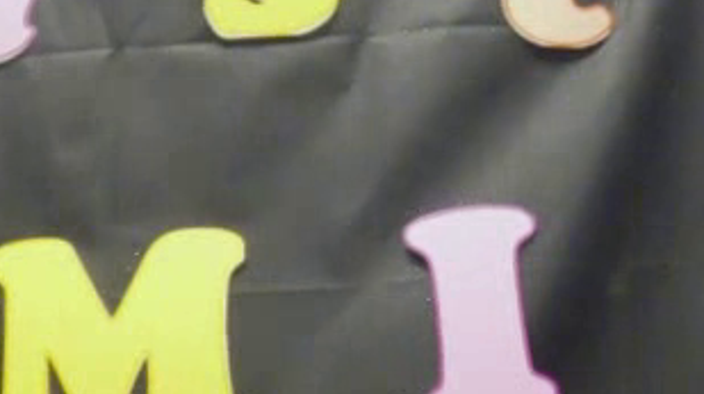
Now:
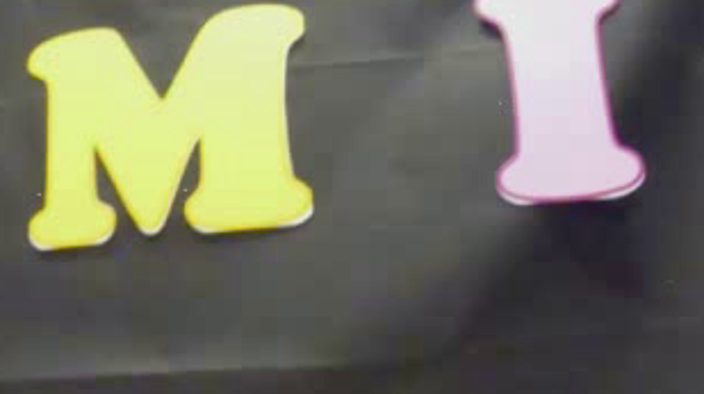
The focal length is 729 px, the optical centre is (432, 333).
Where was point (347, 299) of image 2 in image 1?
out of view
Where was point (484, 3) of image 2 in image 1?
[412, 234]
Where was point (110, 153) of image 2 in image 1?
[62, 364]
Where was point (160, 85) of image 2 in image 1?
[110, 302]
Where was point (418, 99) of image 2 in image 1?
[350, 328]
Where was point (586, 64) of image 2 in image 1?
[506, 295]
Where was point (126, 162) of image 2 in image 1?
[77, 374]
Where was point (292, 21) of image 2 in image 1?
[234, 247]
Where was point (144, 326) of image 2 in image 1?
out of view
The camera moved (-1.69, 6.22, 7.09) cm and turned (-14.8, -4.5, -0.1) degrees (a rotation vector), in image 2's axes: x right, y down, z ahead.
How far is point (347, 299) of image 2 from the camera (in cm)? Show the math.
Same point in image 1: out of view, so can't triangulate
Depth by eye ≈ 81.9 cm
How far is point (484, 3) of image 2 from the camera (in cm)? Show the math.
Same point in image 1: (412, 234)
Lens distortion: too large to triangulate
Depth by eye ≈ 76.3 cm
